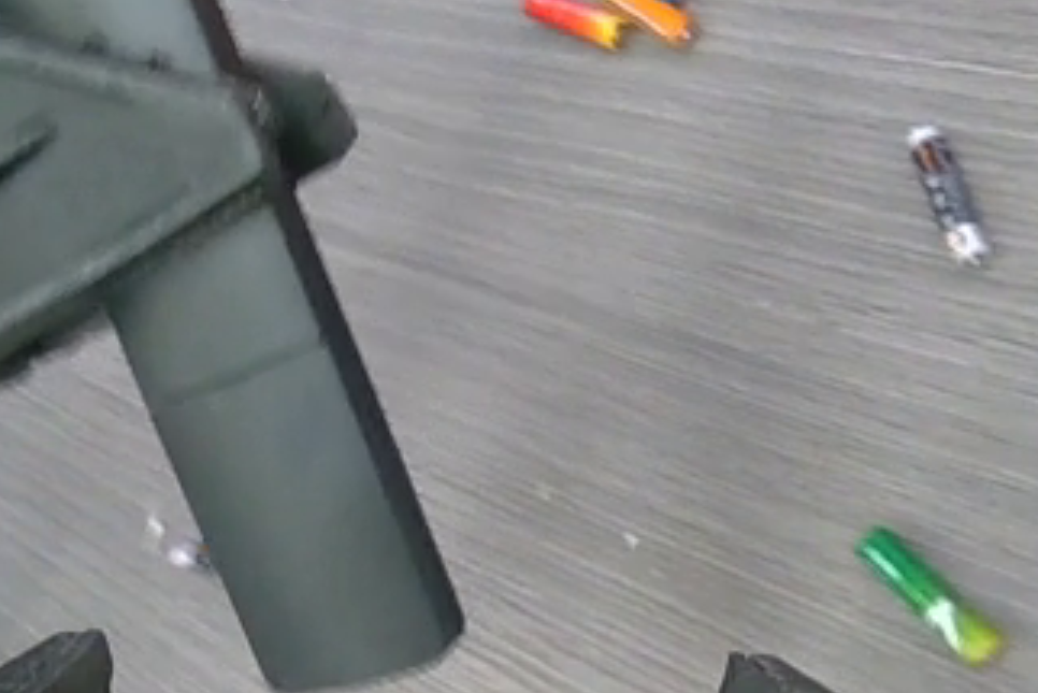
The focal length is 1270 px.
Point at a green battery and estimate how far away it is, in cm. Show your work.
Location: (926, 591)
Endpoints: (868, 533), (991, 656)
Size in pixels = sqrt((991 - 868)**2 + (656 - 533)**2) = 174 px
Physical size ~ 4.3 cm
Distance = focal length * physical size / size in pixels = 1270 * 4.3 / 174 = 31.4 cm
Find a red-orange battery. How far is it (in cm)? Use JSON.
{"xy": [562, 11], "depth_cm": 41.9}
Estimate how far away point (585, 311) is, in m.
0.40
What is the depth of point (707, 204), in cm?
38.2
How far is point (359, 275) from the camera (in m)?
0.45
